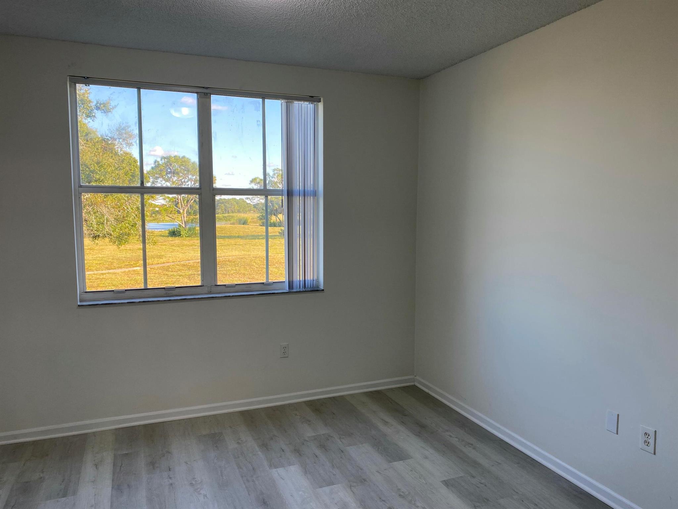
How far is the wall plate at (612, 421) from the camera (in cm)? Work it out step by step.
Endpoints: (613, 411), (612, 433)
True span: about 11.8 cm
Apparent span = sqrt((613 - 612)^2 + (433 - 411)^2) = 22 px
Focal length: about 510 px
Depth = focal length * true span / apparent span = 510 * 11.8 / 22 = 273.5 cm
